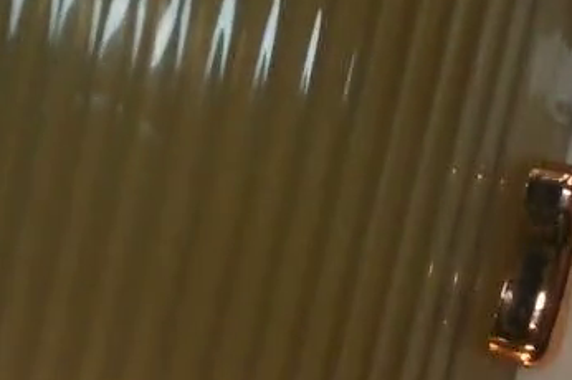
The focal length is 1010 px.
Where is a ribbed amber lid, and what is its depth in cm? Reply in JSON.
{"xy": [172, 189], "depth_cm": 22.5}
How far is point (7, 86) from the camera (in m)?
0.225
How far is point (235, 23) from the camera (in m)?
0.222
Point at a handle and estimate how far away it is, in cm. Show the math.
Location: (536, 263)
Edges: (516, 360), (563, 164)
Size in pixels = √((563 - 516)² + (360 - 164)²) = 202 px
True size ≈ 4.4 cm
Distance from the camera = focal length × true size / size in pixels = 1010 × 4.4 / 202 = 22.0 cm
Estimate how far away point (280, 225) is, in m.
0.225
